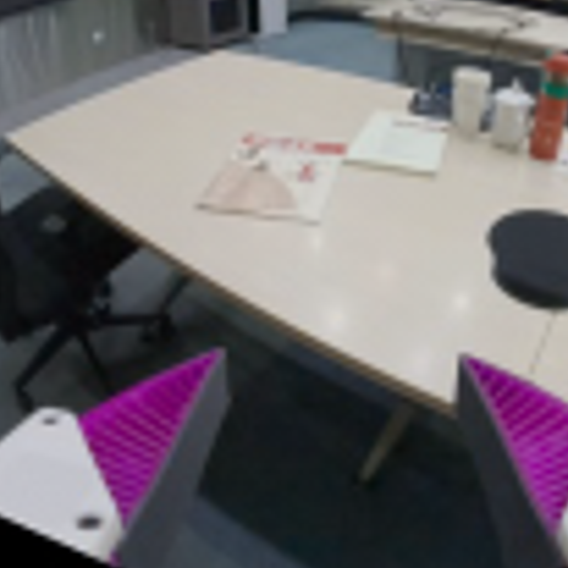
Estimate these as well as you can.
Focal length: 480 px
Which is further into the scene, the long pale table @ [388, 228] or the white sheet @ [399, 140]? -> white sheet
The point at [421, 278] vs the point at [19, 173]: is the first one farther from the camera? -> nope
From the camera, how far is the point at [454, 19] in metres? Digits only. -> 1.99
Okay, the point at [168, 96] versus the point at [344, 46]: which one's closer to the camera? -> point at [168, 96]
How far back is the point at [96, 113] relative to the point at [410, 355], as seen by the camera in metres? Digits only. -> 0.65
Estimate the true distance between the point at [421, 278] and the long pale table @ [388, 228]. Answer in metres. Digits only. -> 0.12
